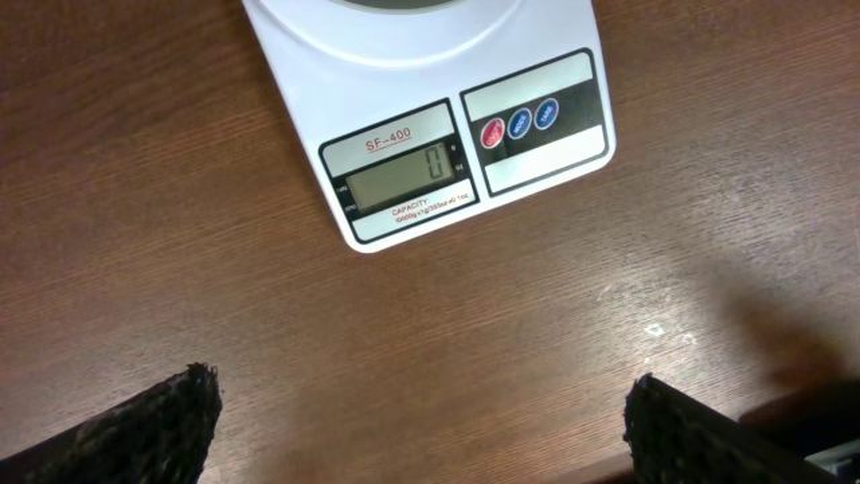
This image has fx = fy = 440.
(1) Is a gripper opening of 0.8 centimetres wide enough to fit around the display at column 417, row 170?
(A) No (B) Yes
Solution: (A) No
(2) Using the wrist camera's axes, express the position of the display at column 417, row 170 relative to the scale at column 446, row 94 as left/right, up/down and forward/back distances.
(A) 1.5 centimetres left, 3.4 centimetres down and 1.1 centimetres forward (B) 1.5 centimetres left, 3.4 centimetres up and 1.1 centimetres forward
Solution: (A) 1.5 centimetres left, 3.4 centimetres down and 1.1 centimetres forward
